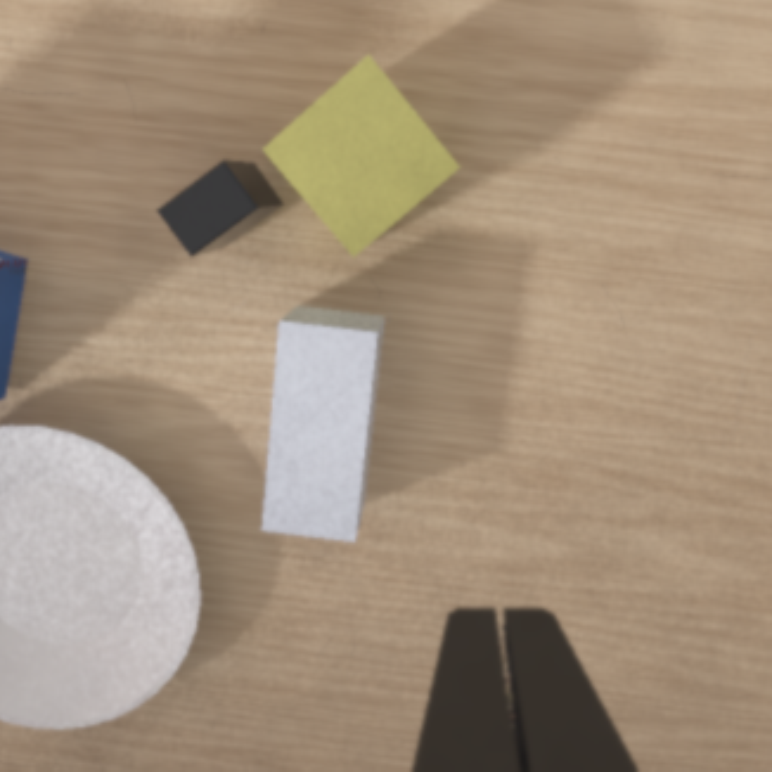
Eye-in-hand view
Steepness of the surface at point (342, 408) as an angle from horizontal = 0°
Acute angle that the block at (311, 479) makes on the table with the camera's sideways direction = 84°
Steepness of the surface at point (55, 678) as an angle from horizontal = 33°
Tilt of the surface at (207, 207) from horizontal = 0°
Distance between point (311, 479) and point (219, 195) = 117 mm
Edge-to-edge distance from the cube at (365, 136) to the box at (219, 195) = 14 mm
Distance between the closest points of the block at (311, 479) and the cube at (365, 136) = 29 mm
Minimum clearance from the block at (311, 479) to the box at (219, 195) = 38 mm
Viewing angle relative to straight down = 15°
